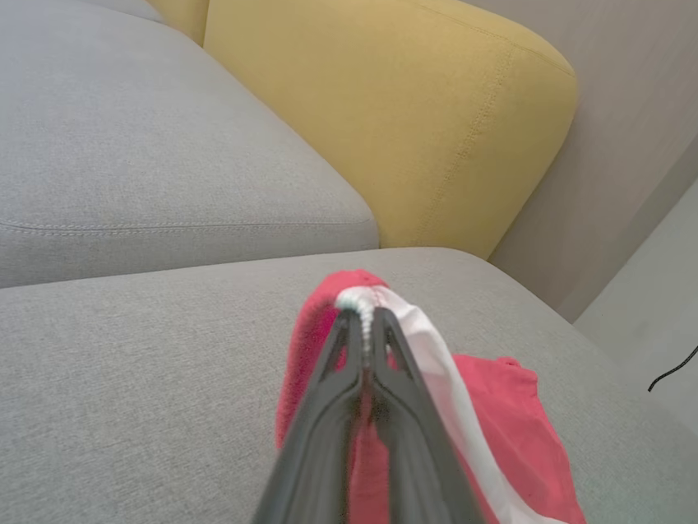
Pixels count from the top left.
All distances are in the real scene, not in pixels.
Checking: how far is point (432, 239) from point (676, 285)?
59.9 cm
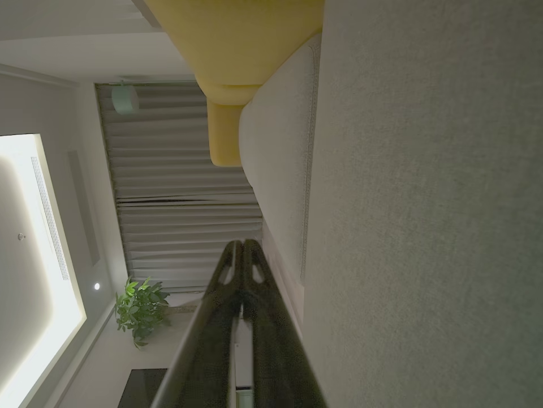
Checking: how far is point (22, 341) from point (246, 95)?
294.1 cm
